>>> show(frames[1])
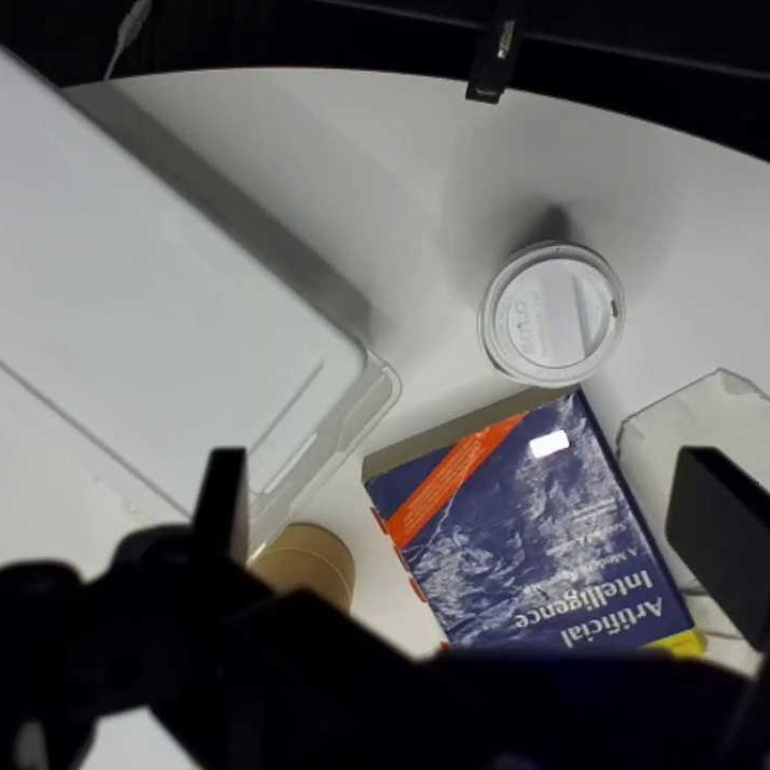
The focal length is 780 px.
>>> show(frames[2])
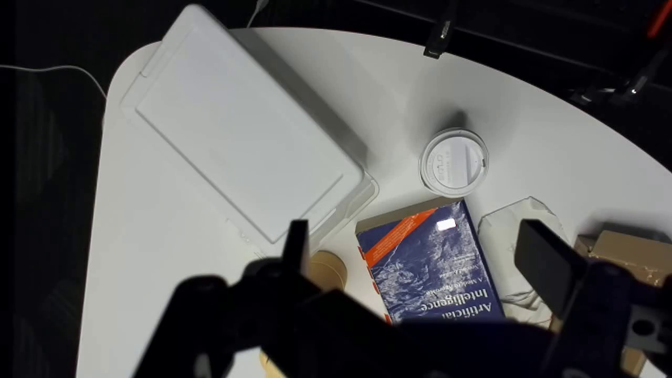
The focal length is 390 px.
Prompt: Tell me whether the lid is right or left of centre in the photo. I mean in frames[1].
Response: left

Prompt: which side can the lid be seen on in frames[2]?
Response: right

